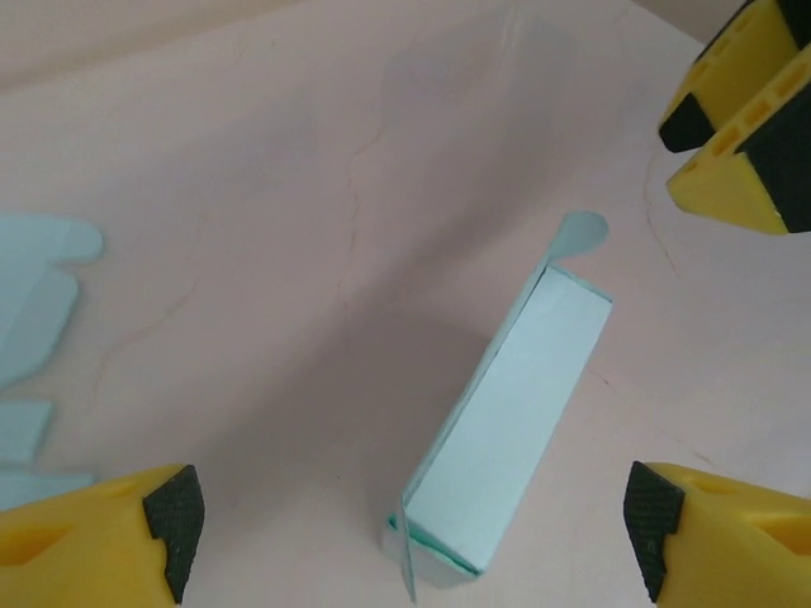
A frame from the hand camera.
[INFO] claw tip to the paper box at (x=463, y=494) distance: 114 mm.
